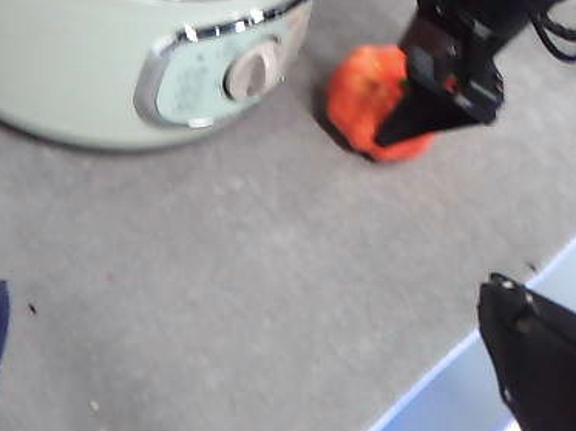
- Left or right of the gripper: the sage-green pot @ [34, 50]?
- Should be left.
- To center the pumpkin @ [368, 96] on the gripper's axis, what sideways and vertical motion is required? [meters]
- You'd move 0.080 m to the right and 0.052 m down.
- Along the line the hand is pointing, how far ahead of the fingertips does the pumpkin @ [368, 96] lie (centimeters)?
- 33.2 cm or so.
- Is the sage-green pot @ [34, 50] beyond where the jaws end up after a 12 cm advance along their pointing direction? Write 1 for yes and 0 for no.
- 1
